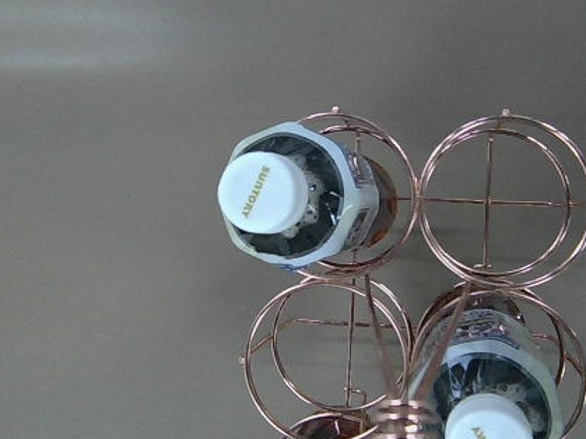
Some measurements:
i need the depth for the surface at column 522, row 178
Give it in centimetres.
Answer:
48.8 cm
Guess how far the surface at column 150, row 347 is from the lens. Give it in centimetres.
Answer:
55.2 cm
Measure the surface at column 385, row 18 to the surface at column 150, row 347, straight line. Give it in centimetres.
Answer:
32.8 cm
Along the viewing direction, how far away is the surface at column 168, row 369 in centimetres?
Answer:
55.0 cm
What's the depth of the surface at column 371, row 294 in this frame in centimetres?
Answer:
50.8 cm
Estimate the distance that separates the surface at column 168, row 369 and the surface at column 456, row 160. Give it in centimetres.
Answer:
29.1 cm
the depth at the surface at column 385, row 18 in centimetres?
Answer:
50.2 cm
